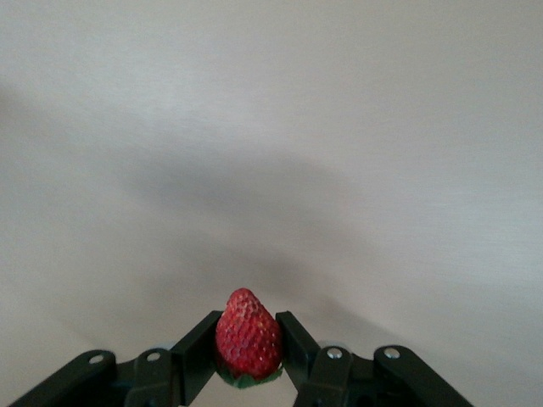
To fit around the strawberry, the fingers should spread 27 millimetres.
From the viewpoint of this photo, the strawberry is 127 millimetres away.
